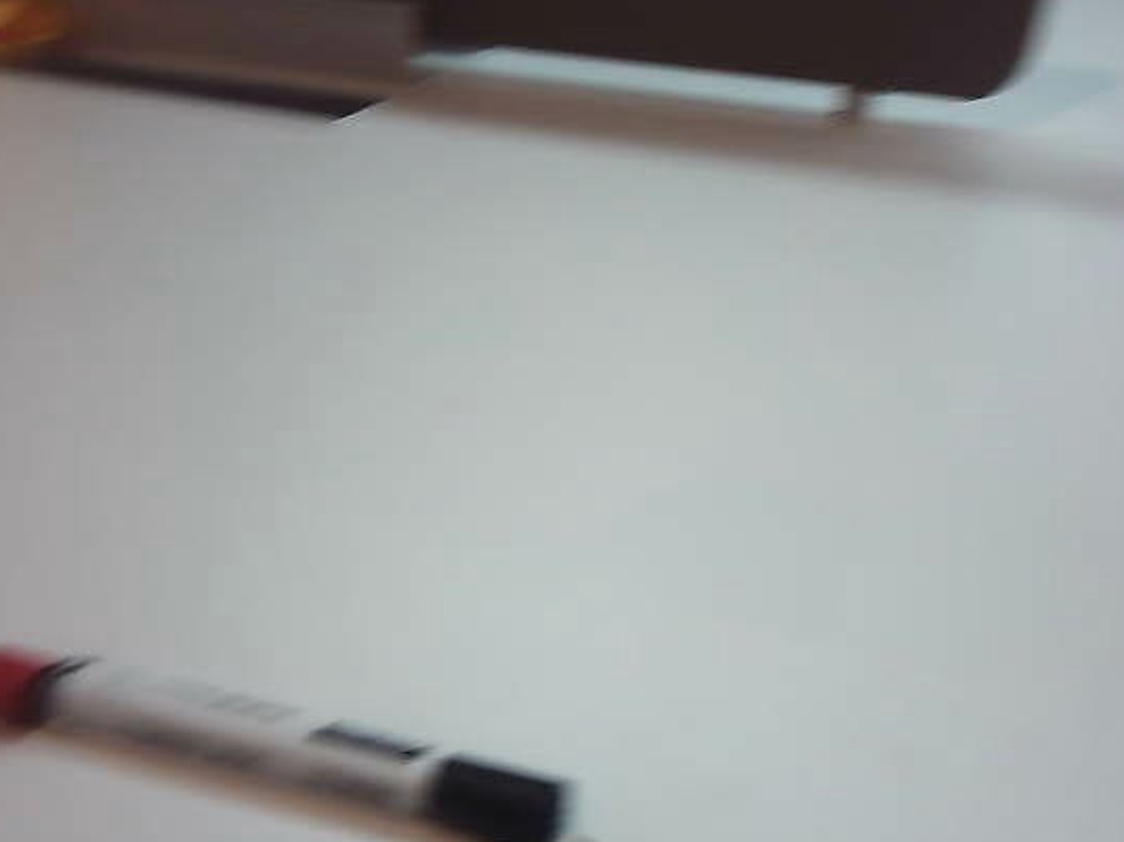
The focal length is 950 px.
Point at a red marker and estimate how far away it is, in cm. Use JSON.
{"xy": [507, 807], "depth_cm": 22.1}
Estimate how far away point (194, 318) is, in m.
0.433
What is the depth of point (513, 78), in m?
0.733
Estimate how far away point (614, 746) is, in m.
0.249
